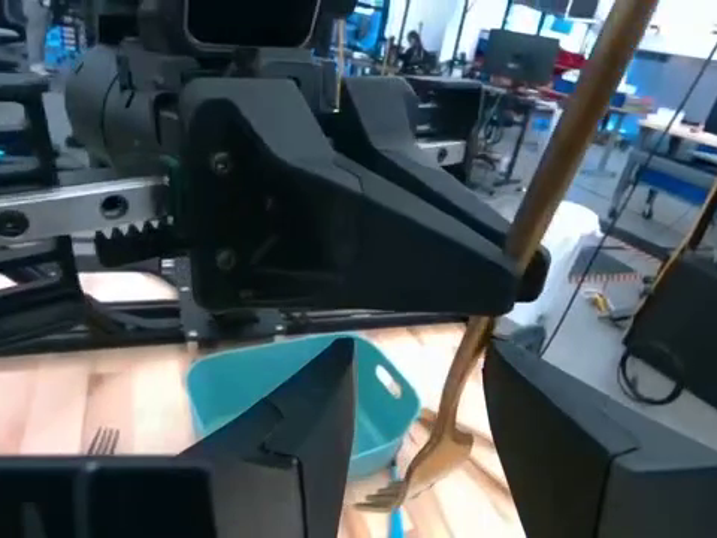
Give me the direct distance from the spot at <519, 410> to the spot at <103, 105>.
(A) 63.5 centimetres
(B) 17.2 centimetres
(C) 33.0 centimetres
B
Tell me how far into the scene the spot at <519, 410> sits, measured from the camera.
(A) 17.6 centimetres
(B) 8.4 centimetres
B
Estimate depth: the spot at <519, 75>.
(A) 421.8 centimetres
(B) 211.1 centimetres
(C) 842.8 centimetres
A
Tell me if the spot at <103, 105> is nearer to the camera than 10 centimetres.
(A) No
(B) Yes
A
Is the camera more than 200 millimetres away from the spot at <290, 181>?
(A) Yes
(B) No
B
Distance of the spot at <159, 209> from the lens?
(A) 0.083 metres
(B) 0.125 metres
B
